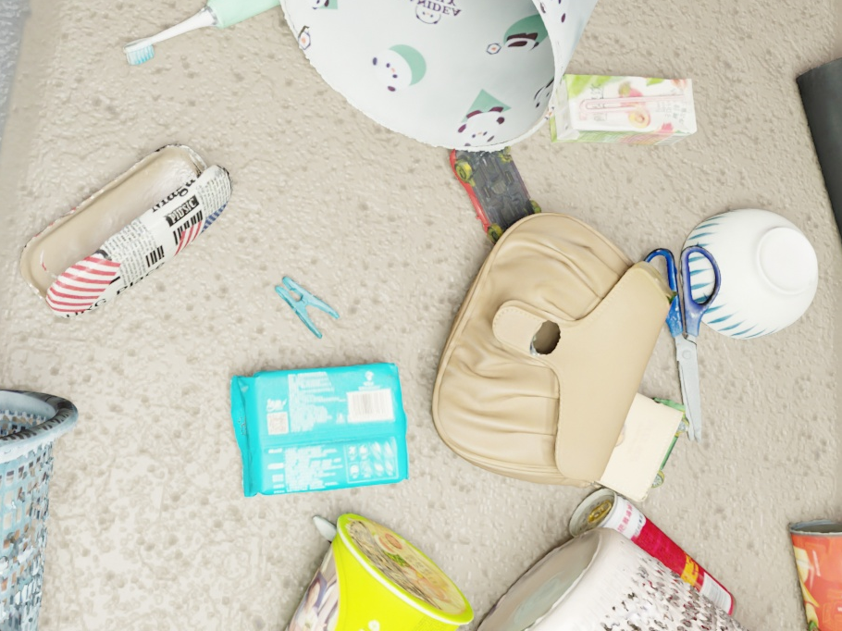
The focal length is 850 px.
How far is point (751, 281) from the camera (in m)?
0.71
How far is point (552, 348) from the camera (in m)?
0.60
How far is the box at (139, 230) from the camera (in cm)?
61.6
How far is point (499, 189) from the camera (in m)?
0.70
